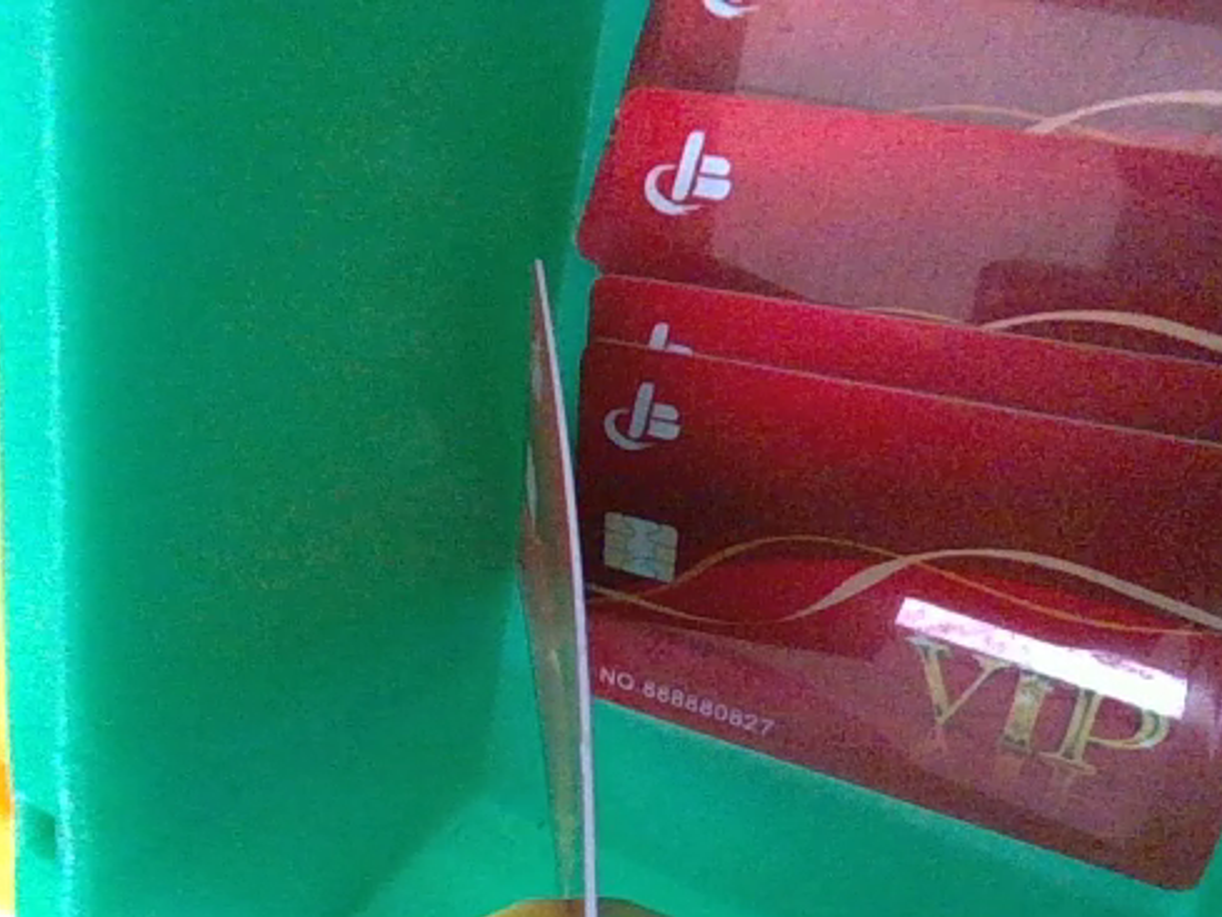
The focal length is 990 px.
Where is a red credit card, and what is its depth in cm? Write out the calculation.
Location: (1128, 248)
Edge pixels: (974, 324), (1000, 131)
Size in pixels = √((1000 − 974)² + (324 − 131)²) = 195 px
Physical size ≈ 1.9 cm
Distance = focal length × physical size ÷ size in pixels = 990 × 1.9 ÷ 195 = 9.6 cm
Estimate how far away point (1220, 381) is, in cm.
9.4
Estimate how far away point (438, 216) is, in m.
0.106
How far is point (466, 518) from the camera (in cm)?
13.0
